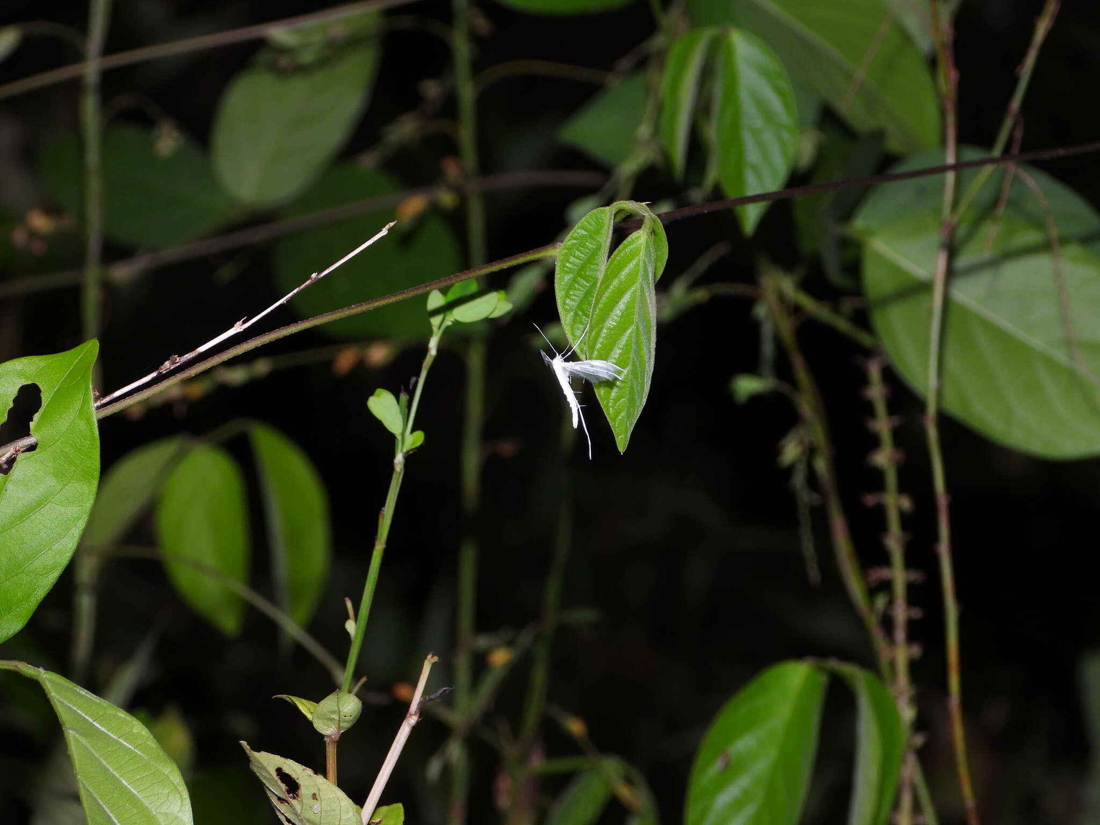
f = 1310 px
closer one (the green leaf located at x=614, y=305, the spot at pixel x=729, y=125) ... green leaf located at x=614, y=305
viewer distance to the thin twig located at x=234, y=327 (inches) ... 9.1
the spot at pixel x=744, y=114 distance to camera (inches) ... 12.7
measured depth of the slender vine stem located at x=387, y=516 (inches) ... 9.0
